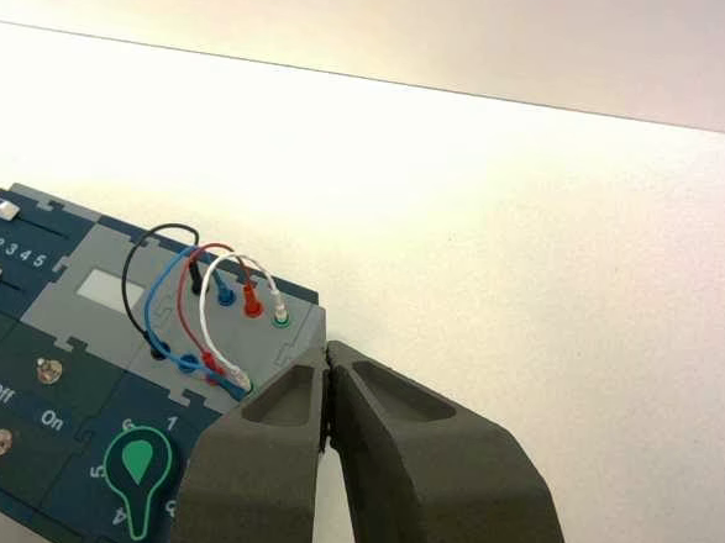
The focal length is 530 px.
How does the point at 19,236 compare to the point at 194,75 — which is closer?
the point at 19,236

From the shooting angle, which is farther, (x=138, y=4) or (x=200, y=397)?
(x=138, y=4)

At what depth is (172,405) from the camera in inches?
13.29

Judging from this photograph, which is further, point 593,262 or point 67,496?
point 593,262

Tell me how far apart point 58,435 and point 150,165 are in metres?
0.332

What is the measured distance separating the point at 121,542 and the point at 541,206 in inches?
18.45

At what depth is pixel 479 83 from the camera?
2.042ft

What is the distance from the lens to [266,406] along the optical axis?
9.2cm

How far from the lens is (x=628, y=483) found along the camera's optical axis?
16.33 inches

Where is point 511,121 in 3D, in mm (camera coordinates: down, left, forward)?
(-170, -166, 616)

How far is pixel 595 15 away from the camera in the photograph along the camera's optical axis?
53.5 centimetres

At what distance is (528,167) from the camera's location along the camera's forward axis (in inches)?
22.86

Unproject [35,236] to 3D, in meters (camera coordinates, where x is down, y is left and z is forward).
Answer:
(-0.029, 0.270, 0.403)

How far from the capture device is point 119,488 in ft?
0.951

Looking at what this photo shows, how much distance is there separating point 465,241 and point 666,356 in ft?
0.628

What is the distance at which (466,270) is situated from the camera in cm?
50.7

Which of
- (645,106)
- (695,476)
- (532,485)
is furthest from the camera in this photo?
(645,106)

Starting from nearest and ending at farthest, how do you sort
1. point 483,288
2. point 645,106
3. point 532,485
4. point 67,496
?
1. point 532,485
2. point 67,496
3. point 483,288
4. point 645,106

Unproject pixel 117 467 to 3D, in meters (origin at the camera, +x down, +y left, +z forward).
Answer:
(0.116, 0.145, 0.296)

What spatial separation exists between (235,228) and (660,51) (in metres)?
0.455

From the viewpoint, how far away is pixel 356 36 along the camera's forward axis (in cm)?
60.5

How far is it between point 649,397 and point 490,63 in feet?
1.226

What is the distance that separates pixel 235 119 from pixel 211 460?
0.587 meters
